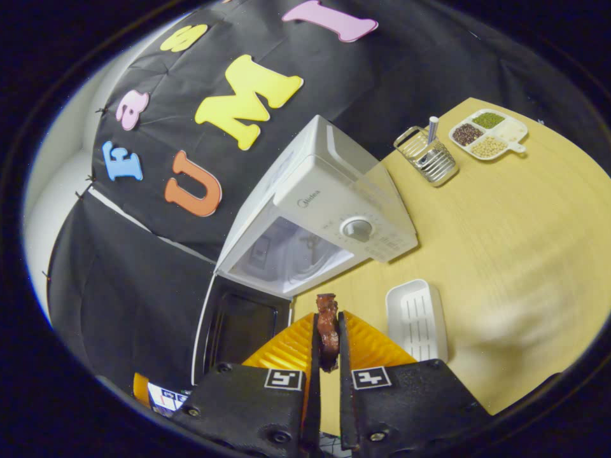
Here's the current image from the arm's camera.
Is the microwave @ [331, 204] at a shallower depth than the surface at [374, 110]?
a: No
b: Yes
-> b
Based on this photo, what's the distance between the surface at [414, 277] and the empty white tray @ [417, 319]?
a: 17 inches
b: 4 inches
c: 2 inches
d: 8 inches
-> b
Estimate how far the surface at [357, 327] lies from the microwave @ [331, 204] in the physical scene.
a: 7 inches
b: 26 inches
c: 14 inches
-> a
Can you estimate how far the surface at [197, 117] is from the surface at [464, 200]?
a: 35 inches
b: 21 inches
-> a
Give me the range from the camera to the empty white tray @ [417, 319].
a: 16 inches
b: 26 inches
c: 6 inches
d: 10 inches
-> d
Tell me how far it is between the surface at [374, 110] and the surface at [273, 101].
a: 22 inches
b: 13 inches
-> b
